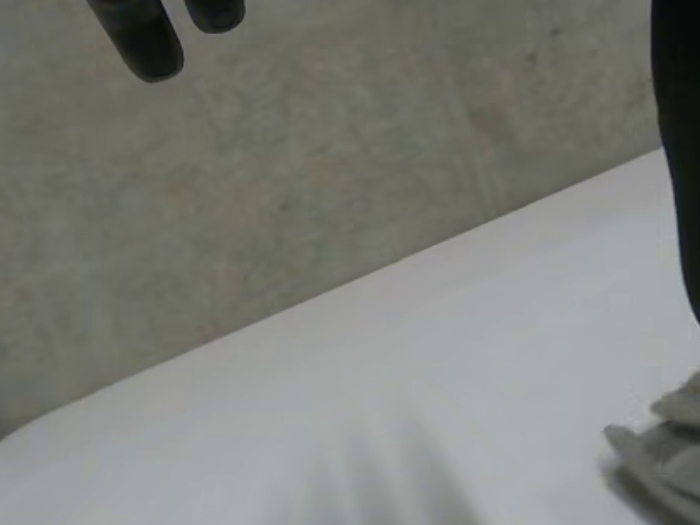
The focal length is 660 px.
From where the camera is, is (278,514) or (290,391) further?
(290,391)

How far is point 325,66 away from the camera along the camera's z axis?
0.674 metres

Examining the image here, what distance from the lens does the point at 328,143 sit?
690 millimetres

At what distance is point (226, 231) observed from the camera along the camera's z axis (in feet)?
2.284

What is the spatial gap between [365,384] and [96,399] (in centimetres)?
33.4

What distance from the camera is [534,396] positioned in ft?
1.261

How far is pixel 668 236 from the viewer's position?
50.2cm

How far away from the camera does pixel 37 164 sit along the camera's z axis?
0.658 metres

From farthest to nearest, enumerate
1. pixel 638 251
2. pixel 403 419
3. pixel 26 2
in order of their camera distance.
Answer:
pixel 26 2 > pixel 638 251 > pixel 403 419

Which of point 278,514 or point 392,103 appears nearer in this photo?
point 278,514

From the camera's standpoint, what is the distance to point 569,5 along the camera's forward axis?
69.3cm

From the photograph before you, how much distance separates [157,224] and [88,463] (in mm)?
239

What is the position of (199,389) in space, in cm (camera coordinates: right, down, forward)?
(-13.1, 11.2, 60.6)

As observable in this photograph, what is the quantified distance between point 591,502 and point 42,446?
0.513m

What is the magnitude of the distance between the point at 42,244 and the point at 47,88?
0.150 meters

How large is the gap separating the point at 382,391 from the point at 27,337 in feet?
1.338

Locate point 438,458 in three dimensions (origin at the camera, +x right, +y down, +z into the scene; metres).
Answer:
(0.050, 0.110, 0.371)

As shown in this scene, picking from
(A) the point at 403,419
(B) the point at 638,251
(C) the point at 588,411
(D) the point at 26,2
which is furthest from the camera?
(D) the point at 26,2

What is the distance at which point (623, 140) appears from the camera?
734 mm

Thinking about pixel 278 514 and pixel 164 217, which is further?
pixel 164 217

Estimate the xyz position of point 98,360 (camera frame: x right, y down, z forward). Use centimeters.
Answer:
(-25.4, 10.0, 70.6)

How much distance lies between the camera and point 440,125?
70.2 centimetres

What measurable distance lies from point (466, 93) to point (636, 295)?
0.339 m
